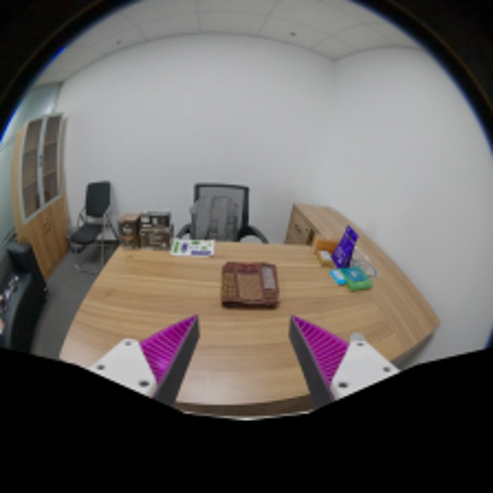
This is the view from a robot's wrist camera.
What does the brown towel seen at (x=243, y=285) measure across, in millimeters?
It measures about 187 millimeters.
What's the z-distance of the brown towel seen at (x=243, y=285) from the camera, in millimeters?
Approximately 642 millimeters.
